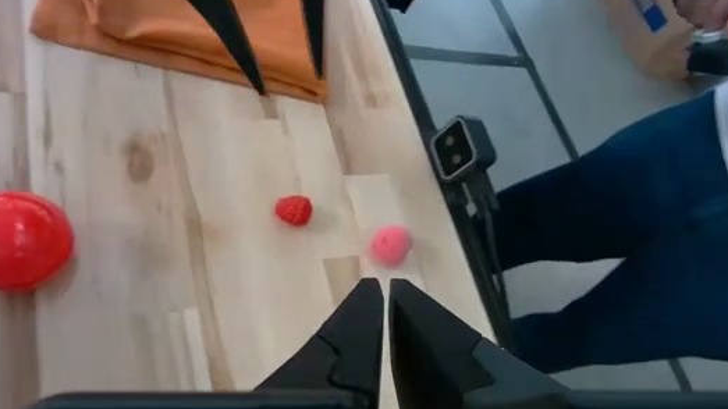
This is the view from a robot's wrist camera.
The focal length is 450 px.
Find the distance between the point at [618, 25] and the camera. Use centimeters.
about 283.7 centimetres
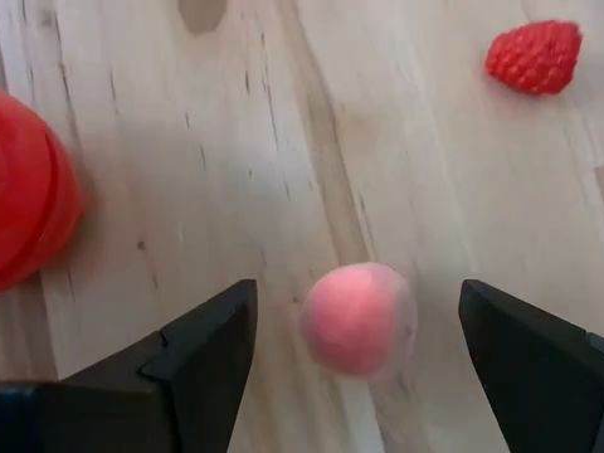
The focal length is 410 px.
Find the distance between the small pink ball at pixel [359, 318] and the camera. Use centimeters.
about 10.4 centimetres
